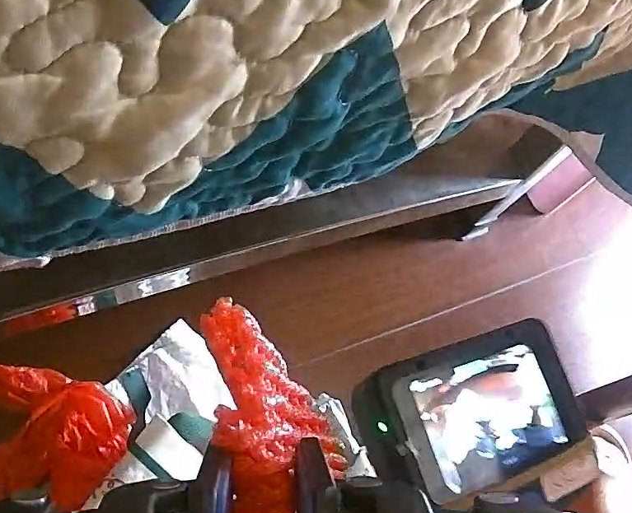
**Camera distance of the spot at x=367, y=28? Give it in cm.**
Somewhere near 19 centimetres.

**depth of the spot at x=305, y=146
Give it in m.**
Close to 0.25 metres.

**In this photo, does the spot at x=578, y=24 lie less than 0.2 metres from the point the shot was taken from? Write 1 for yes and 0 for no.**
0

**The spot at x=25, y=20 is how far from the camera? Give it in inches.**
The depth is 5 inches.

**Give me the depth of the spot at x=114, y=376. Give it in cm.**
I'd estimate 43 centimetres.

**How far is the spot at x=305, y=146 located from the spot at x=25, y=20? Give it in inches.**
They're about 5 inches apart.

